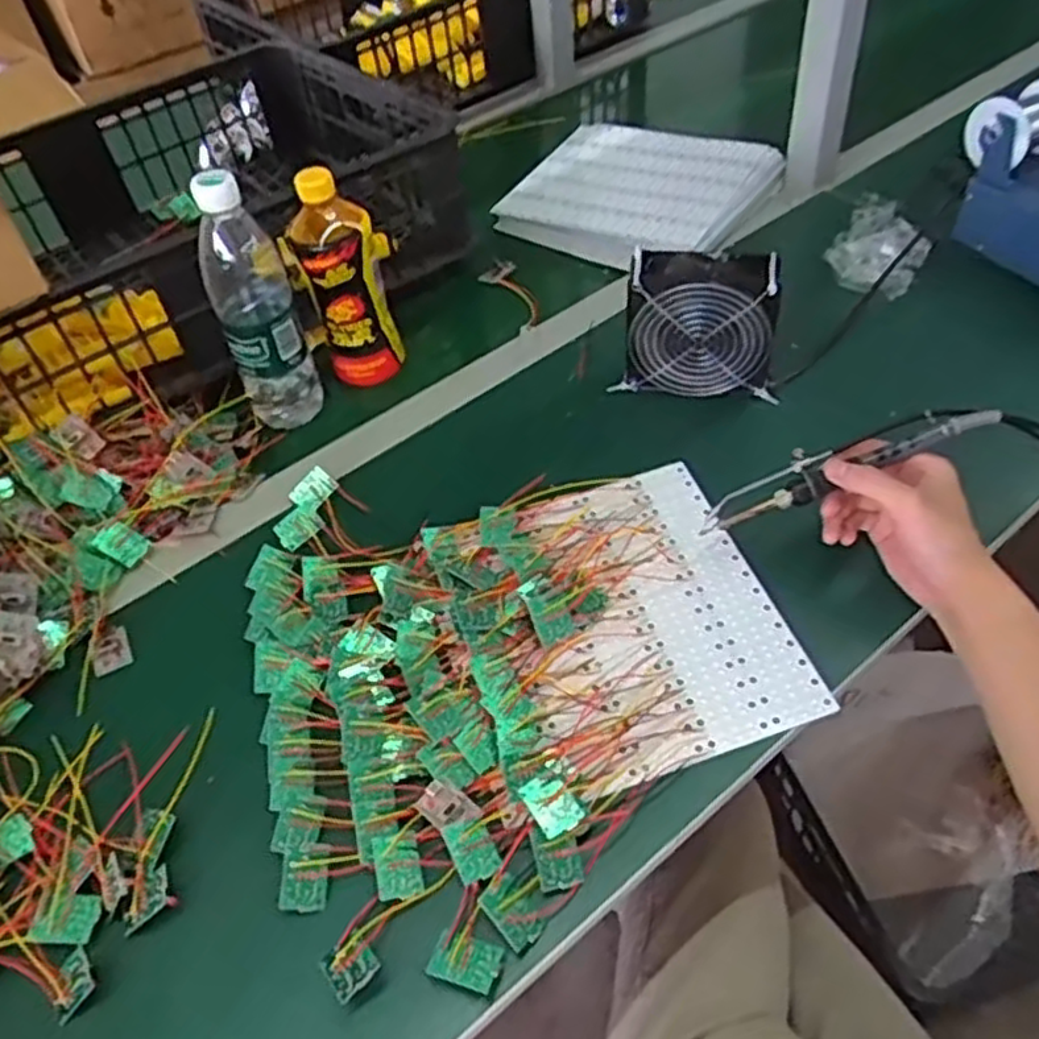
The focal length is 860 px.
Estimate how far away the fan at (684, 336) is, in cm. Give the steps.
Edge pixels: (626, 326), (777, 326)
Actual span parallel to the image plane ≈ 12.7 cm
Span in the image = 777 − 626 = 151 px
Depth = focal length × actual span ÷ span in the image = 860 × 12.7 ÷ 151 = 72.3 cm
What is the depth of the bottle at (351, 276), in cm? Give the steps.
Edge pixels: (307, 166), (390, 379)
Actual span parallel to the image plane ≈ 20.0 cm
Span in the image = √((390 − 307)² + (379 − 166)²) = 229 px
Depth = focal length × actual span ÷ span in the image = 860 × 20.0 ÷ 229 = 75.1 cm
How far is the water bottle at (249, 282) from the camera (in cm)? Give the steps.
Edge pixels: (209, 170), (295, 428)
Actual span parallel to the image plane ≈ 22.8 cm
Span in the image = √((295 − 209)² + (428 − 170)²) = 272 px
Depth = focal length × actual span ÷ span in the image = 860 × 22.8 ÷ 272 = 72.1 cm
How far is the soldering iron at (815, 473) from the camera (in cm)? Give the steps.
Edge pixels: (699, 532), (994, 409)
Actual span parallel to the image plane ≈ 23.3 cm
Span in the image = √((994 − 699)² + (532 − 409)²) = 320 px
Depth = focal length × actual span ÷ span in the image = 860 × 23.3 ÷ 320 = 62.6 cm
